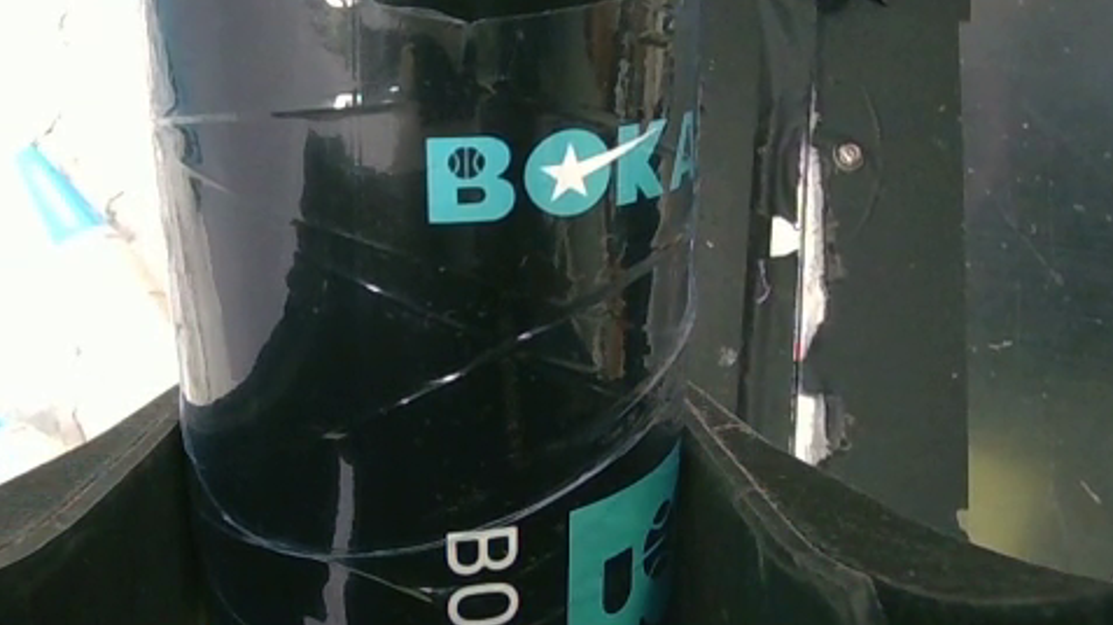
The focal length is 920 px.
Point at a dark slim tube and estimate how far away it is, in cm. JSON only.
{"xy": [425, 24], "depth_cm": 7.7}
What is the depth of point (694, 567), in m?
0.11
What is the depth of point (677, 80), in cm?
9.0
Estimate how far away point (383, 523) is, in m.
0.09
